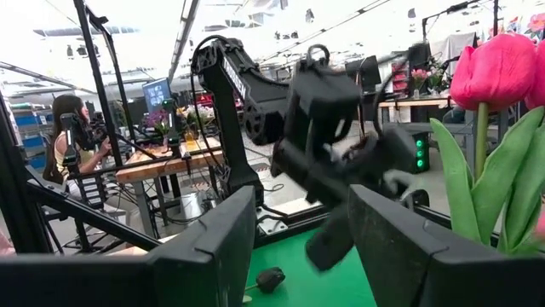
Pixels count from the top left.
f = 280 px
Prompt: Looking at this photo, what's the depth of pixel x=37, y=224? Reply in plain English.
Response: I'd say 445 millimeters.

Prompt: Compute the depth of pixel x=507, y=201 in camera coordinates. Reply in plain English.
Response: That's 159 millimeters.

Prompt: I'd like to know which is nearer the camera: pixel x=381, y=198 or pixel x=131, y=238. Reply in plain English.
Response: Going with pixel x=381, y=198.

